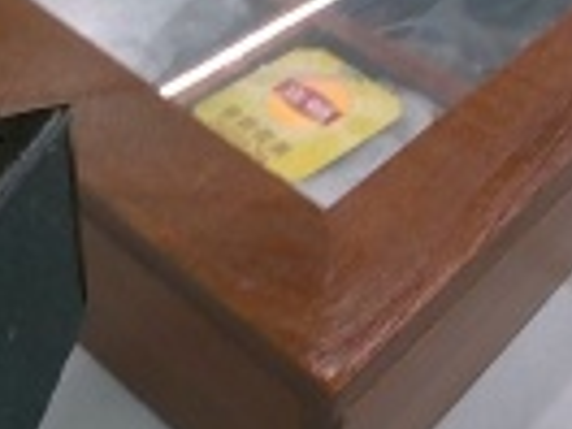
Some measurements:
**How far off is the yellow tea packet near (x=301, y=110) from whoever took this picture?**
~17.4 cm.

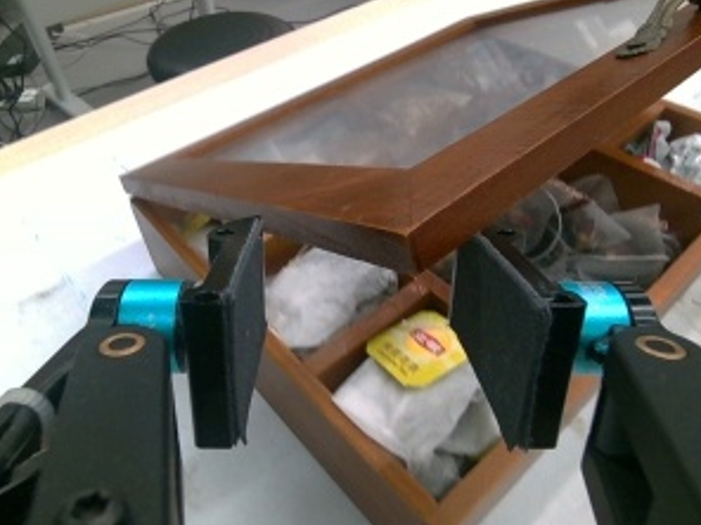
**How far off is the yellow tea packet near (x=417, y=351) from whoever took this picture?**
~18.0 cm.

